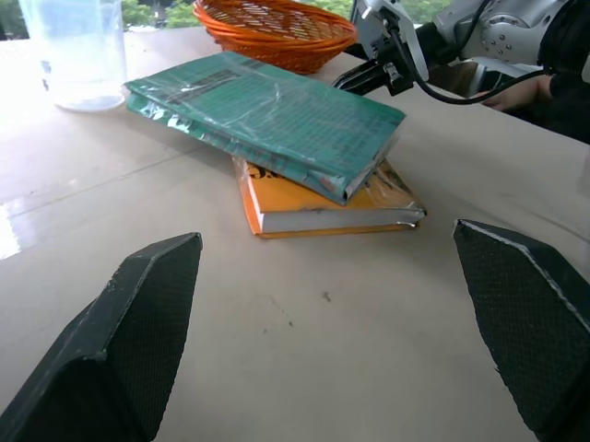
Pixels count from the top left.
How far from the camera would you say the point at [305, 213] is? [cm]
27.5 cm
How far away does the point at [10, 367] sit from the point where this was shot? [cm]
17.8 cm
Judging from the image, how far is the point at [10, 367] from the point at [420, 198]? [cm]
34.7 cm
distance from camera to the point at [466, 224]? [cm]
9.6 cm
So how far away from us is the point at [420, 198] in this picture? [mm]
373 mm
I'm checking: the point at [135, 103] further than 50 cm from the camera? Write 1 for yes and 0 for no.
0
